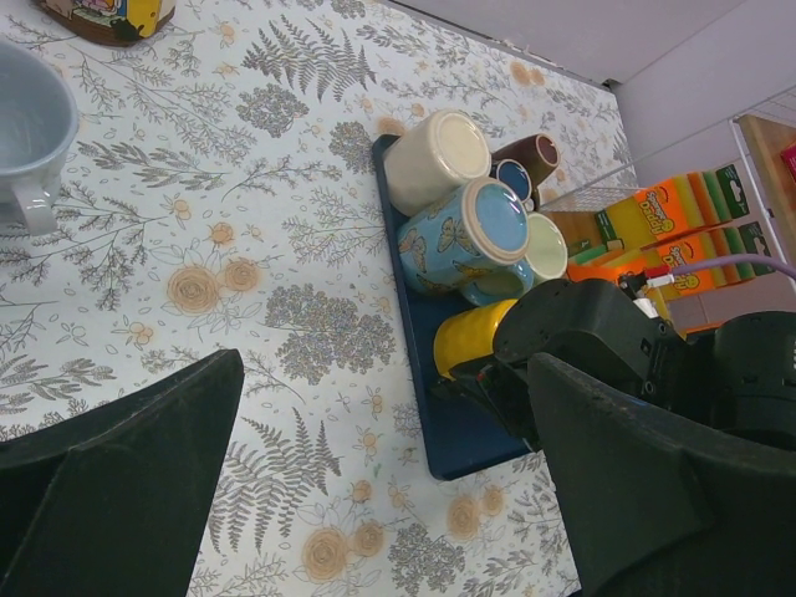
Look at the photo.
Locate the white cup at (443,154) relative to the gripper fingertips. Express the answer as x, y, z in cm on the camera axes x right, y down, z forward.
5.3, -15.6, 30.3
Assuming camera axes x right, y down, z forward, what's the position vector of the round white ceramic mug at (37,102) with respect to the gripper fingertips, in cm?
-21.1, -14.0, 14.3
